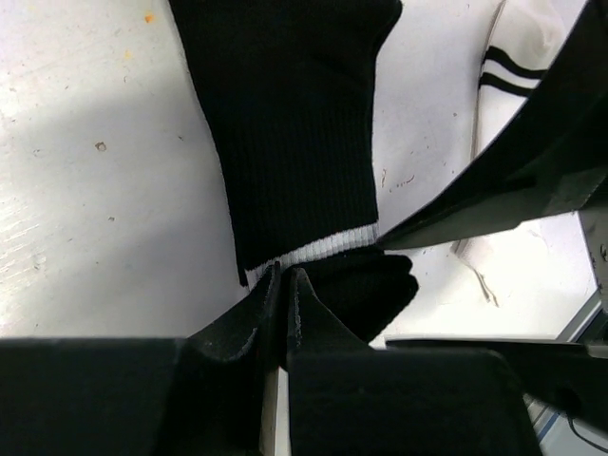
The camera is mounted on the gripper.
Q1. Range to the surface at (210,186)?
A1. It's about 13.6 cm away.

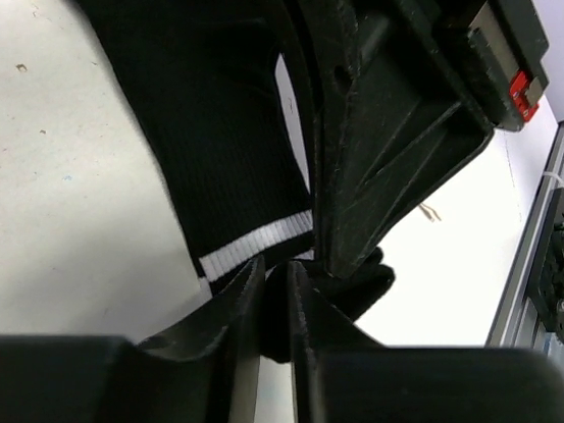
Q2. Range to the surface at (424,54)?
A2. It's about 11.8 cm away.

